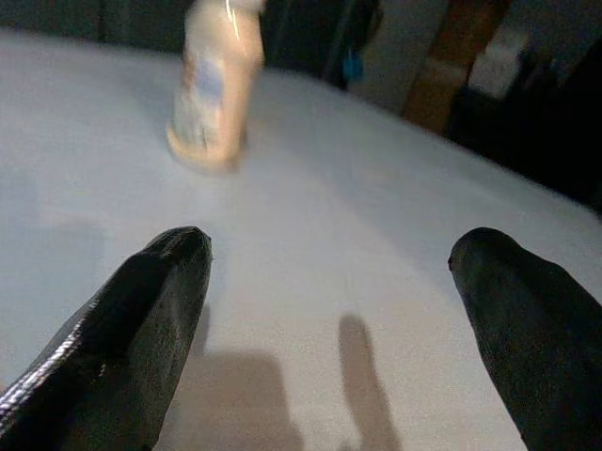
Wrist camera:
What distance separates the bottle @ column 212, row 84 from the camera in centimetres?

25.3 cm

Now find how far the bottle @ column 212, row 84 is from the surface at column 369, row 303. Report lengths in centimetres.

17.3 cm

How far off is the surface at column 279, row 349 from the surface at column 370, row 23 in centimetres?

97.4 cm

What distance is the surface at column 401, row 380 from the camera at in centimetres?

16.8 cm

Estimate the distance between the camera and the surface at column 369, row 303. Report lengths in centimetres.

20.9 cm

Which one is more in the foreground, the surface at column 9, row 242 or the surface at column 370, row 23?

the surface at column 9, row 242

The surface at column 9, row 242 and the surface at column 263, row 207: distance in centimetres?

14.2 cm

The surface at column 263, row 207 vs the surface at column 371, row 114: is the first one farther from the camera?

nope

